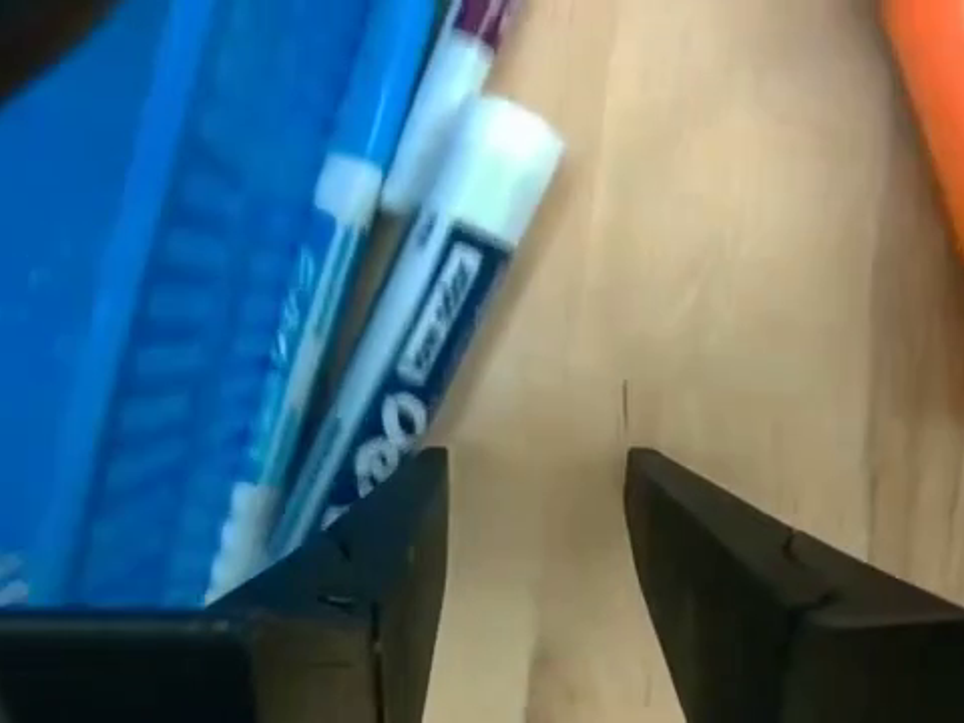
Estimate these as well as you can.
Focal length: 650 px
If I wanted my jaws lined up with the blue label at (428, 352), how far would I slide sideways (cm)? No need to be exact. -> 2 centimetres left.
